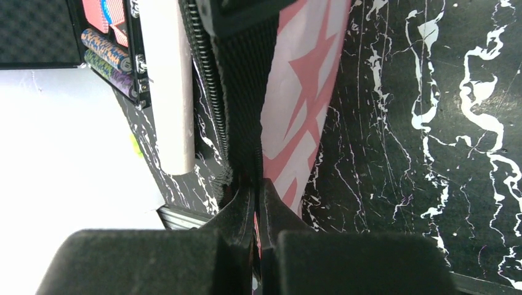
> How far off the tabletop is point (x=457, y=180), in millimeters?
Its height is 0 millimeters.
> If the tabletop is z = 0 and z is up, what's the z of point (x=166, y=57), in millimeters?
Its height is 50 millimeters.
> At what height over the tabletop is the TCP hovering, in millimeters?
I'd estimate 177 millimeters.
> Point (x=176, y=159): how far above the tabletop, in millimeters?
Its height is 51 millimeters.
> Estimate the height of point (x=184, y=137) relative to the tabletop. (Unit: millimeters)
It's 35 millimeters up.
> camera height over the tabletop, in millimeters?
The camera is at 265 millimeters.
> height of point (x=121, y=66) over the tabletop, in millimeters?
Its height is 40 millimeters.
